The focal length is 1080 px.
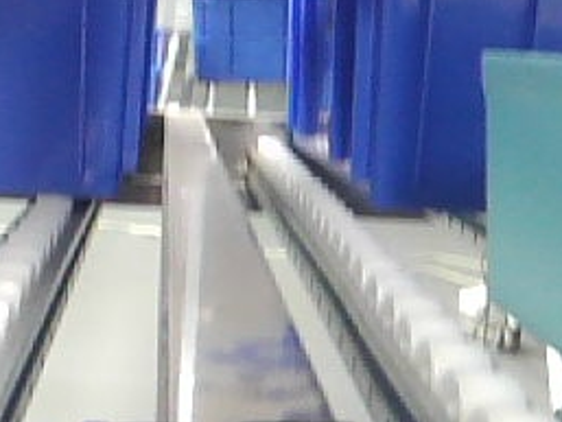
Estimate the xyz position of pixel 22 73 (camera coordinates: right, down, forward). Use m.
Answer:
(-0.157, -0.084, 0.646)

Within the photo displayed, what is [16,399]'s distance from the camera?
1.316 ft

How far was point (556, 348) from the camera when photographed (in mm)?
414

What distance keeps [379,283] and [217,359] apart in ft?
0.76

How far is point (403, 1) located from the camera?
0.67m

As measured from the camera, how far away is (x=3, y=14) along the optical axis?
63.4 cm

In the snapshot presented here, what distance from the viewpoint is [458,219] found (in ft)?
2.29

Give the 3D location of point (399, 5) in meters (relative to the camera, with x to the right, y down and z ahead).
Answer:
(0.073, -0.128, 0.674)

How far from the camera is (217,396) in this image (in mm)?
302

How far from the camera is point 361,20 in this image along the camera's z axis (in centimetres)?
73.1

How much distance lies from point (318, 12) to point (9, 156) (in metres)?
0.37

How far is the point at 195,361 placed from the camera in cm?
32.7

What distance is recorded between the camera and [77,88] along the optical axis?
2.151 ft

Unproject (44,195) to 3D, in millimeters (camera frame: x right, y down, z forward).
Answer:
(-149, -10, 674)

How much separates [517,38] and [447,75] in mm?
49
